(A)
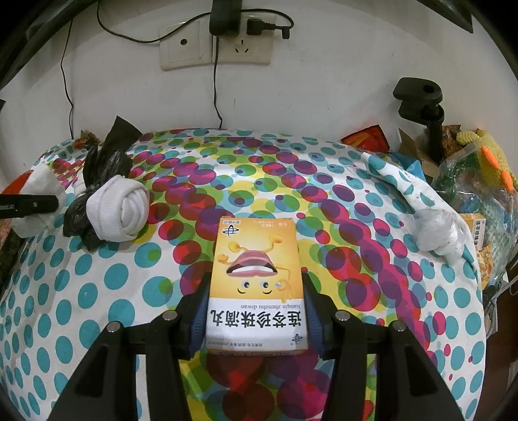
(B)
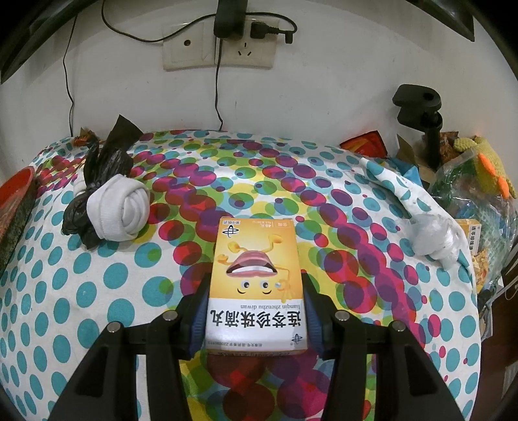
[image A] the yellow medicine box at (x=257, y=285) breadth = 0.050 meters
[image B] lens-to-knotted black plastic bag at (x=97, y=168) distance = 0.138 meters
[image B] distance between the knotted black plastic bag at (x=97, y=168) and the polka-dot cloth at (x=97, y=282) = 0.103 meters
